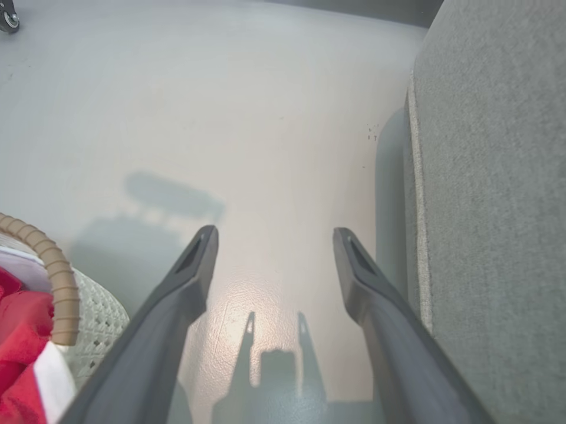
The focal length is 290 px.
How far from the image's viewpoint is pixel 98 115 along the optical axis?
410 mm

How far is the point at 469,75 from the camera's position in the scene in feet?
0.653

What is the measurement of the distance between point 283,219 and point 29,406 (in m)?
0.286

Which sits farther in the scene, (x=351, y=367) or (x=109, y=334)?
(x=351, y=367)

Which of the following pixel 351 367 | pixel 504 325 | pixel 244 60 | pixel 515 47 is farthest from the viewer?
pixel 244 60

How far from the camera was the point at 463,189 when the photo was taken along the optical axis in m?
0.179

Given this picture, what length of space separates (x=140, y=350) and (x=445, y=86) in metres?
0.258

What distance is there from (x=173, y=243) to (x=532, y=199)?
1.023 ft

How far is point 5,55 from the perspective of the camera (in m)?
0.457

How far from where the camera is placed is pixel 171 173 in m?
0.375

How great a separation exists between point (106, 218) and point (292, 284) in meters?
0.236

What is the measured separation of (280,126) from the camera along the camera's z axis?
427 millimetres

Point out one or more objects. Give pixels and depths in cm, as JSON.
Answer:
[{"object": "seat", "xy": [535, 176], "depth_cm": 13.1}, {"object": "caster wheel", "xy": [9, 20], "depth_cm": 47.1}]

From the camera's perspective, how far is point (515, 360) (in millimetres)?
118

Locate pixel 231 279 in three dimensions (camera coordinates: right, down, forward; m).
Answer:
(-0.057, 0.075, 0.317)

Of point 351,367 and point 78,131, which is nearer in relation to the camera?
point 351,367

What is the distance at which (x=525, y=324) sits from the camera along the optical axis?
11.8cm

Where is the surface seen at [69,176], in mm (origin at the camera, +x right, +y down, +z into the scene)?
(-275, -47, 360)
